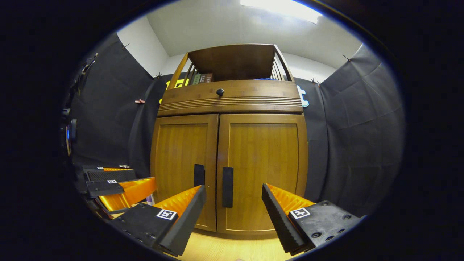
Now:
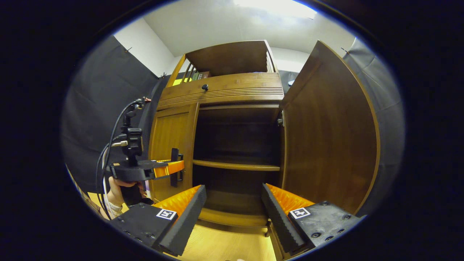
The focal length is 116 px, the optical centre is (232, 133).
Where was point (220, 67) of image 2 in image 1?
[223, 69]
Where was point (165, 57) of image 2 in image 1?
[160, 55]
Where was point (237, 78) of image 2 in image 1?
[255, 85]
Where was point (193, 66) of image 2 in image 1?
[194, 66]
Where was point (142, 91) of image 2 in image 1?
[136, 92]
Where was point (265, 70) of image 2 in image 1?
[271, 75]
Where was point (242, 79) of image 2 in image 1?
[260, 87]
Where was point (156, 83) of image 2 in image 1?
[151, 84]
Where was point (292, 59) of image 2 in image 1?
[292, 64]
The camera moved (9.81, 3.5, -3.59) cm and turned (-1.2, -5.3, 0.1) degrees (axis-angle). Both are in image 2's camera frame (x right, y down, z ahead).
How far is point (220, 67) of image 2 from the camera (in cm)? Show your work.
In image 1: (223, 69)
Lens distortion: too large to triangulate
Estimated depth: about 77.5 cm
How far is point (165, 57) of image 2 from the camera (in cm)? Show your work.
In image 1: (160, 55)
Lens distortion: too large to triangulate
Estimated depth: about 144.7 cm
